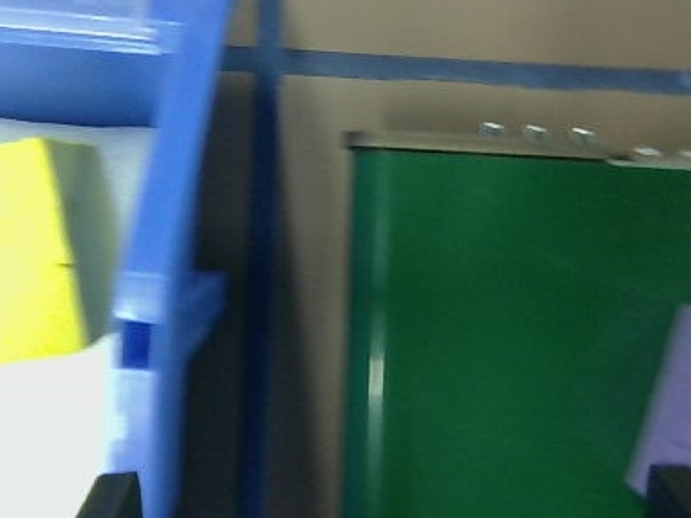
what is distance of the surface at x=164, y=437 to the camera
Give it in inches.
The depth of the surface at x=164, y=437 is 8 inches.
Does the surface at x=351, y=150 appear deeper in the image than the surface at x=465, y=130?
no
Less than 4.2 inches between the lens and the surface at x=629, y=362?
no
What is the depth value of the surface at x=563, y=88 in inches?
From the viewpoint of this photo, the surface at x=563, y=88 is 13 inches away.
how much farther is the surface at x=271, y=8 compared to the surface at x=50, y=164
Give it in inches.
Along the optical axis, the surface at x=271, y=8 is offset behind the surface at x=50, y=164 by 3 inches.
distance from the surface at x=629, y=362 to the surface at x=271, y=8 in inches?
The real-world distance between the surface at x=629, y=362 and the surface at x=271, y=8 is approximately 7 inches.
